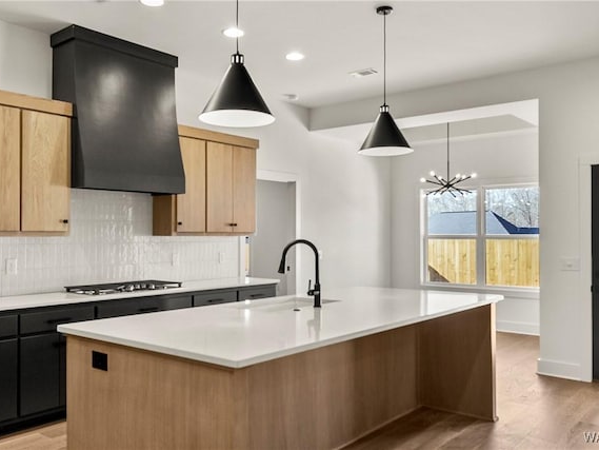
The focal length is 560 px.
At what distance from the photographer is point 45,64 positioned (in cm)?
440

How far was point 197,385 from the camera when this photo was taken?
222cm

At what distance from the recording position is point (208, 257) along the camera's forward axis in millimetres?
5791

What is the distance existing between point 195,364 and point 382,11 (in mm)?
2883

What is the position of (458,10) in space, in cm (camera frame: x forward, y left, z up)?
(400, -113, 153)

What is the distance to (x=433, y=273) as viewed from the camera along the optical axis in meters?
8.58

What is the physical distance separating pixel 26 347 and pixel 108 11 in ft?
7.85

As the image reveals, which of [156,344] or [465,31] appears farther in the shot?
[465,31]

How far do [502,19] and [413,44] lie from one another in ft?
2.48

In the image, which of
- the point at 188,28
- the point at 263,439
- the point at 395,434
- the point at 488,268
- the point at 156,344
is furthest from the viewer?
the point at 488,268

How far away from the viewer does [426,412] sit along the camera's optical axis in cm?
407

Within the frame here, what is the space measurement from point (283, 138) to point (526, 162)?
3.36 metres

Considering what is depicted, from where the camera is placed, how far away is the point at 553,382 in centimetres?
501

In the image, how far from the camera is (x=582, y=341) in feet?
16.7

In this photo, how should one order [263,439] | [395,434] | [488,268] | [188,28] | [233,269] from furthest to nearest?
[488,268], [233,269], [188,28], [395,434], [263,439]

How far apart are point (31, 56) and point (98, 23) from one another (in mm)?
605

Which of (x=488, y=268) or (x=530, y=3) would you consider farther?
(x=488, y=268)

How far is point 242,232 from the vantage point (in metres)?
5.66

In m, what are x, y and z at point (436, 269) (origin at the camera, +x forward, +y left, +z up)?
(8.55, -2.08, -0.67)

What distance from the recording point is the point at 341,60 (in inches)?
201

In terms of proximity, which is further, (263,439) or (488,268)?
(488,268)

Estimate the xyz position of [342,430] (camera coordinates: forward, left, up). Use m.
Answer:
(3.36, -0.26, -1.23)

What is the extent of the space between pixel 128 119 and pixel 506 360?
175 inches
